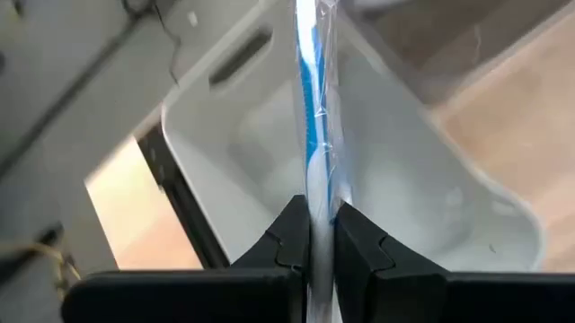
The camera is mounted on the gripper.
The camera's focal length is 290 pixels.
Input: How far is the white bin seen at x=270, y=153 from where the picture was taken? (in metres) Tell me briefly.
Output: 0.256 metres from the camera.
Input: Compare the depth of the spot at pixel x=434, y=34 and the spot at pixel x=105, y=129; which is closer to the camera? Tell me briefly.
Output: Should be the spot at pixel x=434, y=34.
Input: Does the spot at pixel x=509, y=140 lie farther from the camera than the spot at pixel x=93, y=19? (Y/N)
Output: N
